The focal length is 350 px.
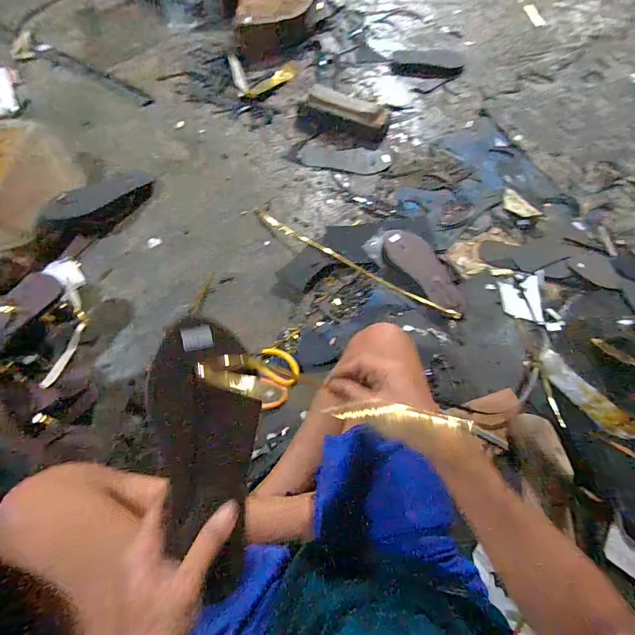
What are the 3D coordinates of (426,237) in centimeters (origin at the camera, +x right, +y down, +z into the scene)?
(24.8, -18.1, 78.5)

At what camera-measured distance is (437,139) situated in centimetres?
92.6

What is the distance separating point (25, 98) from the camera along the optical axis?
0.918 meters

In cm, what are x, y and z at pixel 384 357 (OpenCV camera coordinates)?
(10.9, 6.5, 56.0)

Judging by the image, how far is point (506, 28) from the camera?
1.117 meters

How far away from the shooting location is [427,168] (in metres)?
0.906

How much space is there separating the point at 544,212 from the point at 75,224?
3.556 ft

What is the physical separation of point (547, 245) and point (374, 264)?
468 mm

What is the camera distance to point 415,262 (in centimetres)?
75.9

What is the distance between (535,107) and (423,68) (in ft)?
1.144

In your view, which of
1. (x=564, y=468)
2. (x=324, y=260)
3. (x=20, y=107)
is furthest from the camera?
(x=20, y=107)

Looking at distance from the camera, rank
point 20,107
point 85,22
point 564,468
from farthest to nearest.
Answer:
point 85,22
point 20,107
point 564,468

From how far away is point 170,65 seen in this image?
102.8cm

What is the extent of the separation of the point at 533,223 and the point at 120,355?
98.7 cm

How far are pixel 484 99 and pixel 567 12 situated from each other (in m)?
0.632

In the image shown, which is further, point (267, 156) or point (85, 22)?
point (85, 22)

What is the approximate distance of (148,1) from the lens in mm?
1089

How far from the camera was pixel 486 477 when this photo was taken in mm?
607

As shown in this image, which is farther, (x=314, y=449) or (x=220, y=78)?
(x=220, y=78)

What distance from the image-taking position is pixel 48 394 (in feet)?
1.870

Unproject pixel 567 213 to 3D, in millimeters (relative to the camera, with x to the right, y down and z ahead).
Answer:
(613, -254, 846)

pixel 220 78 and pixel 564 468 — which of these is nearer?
pixel 564 468

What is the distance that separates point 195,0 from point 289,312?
3.589 ft
